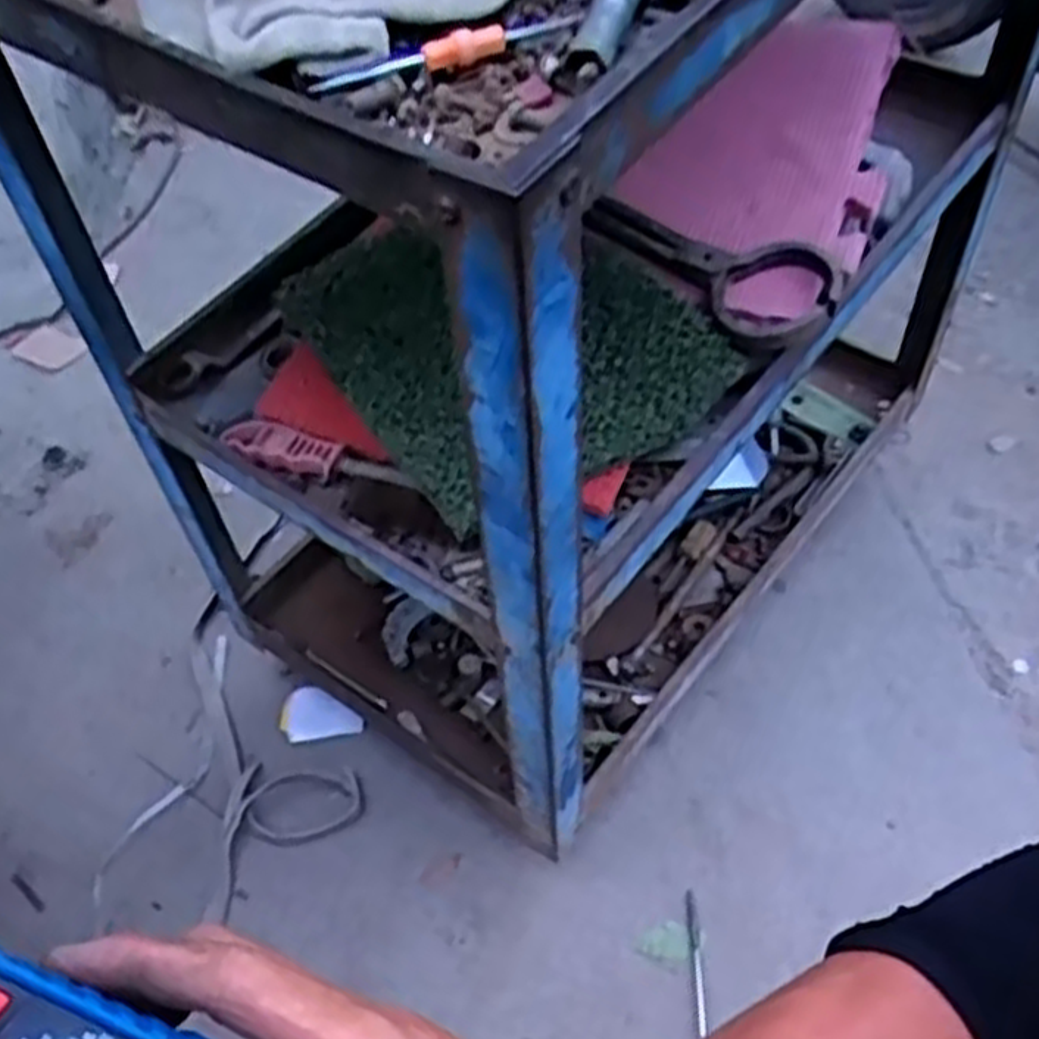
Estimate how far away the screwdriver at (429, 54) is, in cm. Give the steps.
Opposite edges: (324, 96), (574, 14)
Actual size parallel to the image plane ≈ 11.4 cm
Apparent size = √((574 − 324)² + (96 − 14)²) = 263 px
Focal length ≈ 1060 px
Distance = focal length × actual size ÷ apparent size = 1060 × 11.4 ÷ 263 = 45.9 cm
